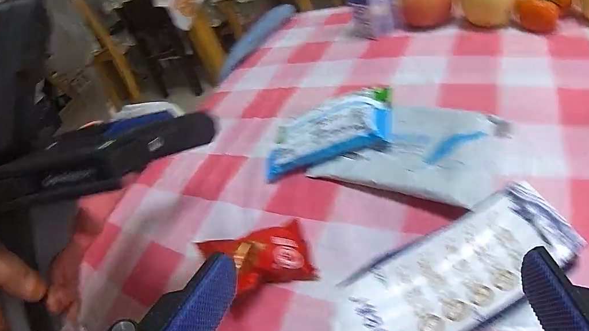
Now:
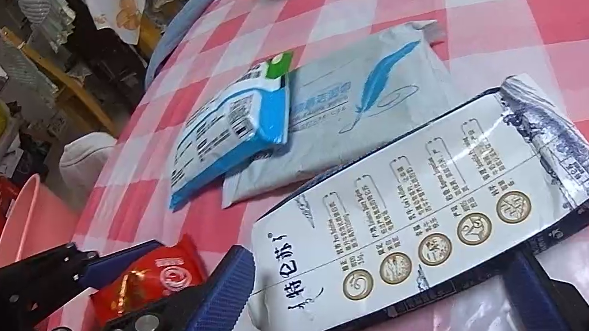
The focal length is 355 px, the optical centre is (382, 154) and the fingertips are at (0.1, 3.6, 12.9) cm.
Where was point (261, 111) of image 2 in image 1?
[375, 119]
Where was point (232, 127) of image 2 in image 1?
[351, 124]
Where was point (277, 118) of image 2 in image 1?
[386, 129]
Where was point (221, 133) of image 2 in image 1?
[341, 127]
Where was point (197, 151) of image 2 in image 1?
[310, 136]
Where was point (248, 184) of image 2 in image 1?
[333, 172]
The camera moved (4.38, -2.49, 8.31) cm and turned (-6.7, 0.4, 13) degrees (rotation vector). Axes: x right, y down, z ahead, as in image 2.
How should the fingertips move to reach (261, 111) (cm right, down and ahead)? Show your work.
Match in image 1: (375, 119)
Lens distortion: small
Corrected for the turn = (375, 119) rotated by (6.7, -0.4, -13) degrees = (360, 80)
Disparity in x = 360 − 261 = 99 px
Pixels from centre = 360 − 382 = -22 px
Depth = (focal length × move right − pixels from centre × move ahead) / disparity = (355 × 4.38 − (-22) × 8.31) / 99 = (1554.9 − (-182.82)) / 99 = 1737.72 / 99 = 17.6 cm
Right of the camera ≈ -6.3 cm
Down from the camera ≈ -2.2 cm
From the fingertips = (right, down, depth) − fingertips = (-6.3, -2.2, 17.6) − (0.1, 3.6, 12.9) = (-6.4, -5.8, 4.7) cm
If I closed now, would that point be between the fingertips? no
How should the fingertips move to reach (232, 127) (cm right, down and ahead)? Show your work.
Match in image 1: (351, 124)
Lens distortion: too large to triangulate
Depth ≈ 18.4 cm
Right of the camera ≈ -8.3 cm
Down from the camera ≈ -1.5 cm
From the fingertips = (right, down, depth) − fingertips = (-8.3, -1.5, 18.4) − (0.1, 3.6, 12.9) = (-8.4, -5.1, 5.5) cm
If I closed now, would that point be between the fingertips? no
